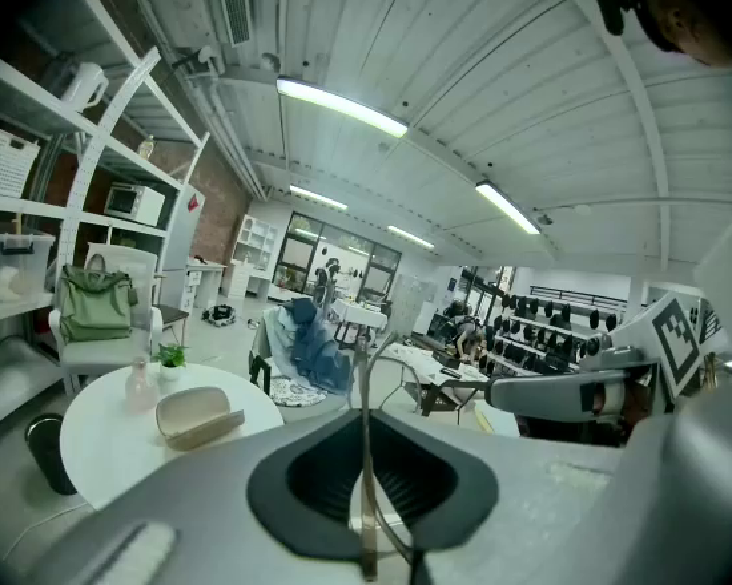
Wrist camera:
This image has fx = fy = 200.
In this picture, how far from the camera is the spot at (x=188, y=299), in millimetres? Approximately 1985 millimetres.
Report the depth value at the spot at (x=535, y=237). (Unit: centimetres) Approximately 267.8 centimetres.
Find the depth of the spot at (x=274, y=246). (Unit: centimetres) Approximately 457.2 centimetres.
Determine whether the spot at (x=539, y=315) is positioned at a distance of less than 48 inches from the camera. No.
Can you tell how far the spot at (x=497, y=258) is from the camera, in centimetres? Approximately 400.5 centimetres.
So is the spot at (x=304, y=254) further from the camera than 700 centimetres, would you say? No.
